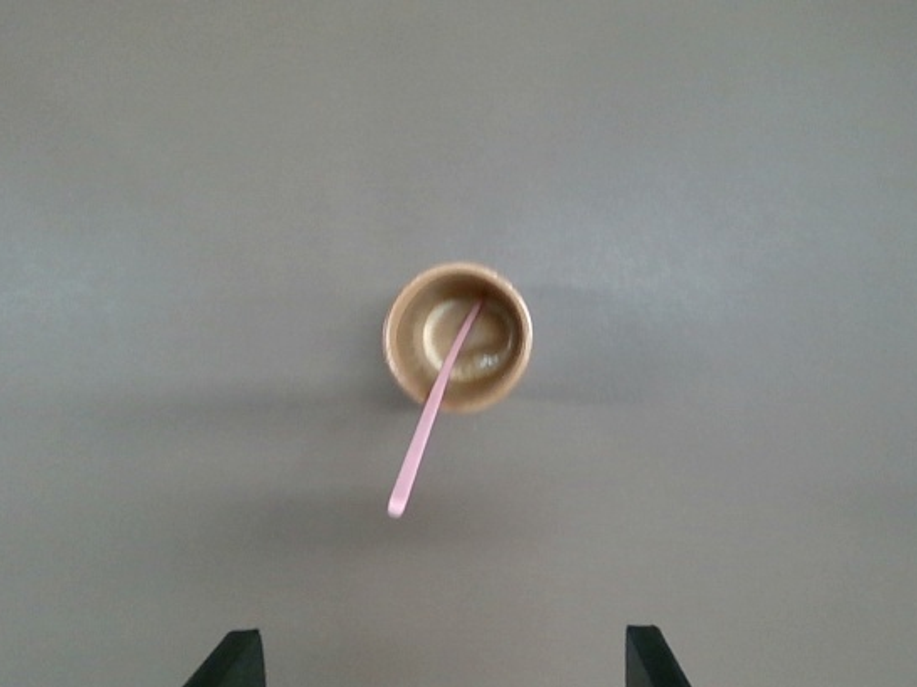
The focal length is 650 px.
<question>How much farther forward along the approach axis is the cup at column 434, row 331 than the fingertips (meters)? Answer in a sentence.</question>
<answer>Looking down the gripper's axis, the fingertips are behind the cup at column 434, row 331 by 0.32 meters.</answer>
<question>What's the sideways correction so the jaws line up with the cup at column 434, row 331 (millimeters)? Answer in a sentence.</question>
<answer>Compared with the fingertips, the cup at column 434, row 331 sits off to the side by 25 millimeters to the left.</answer>
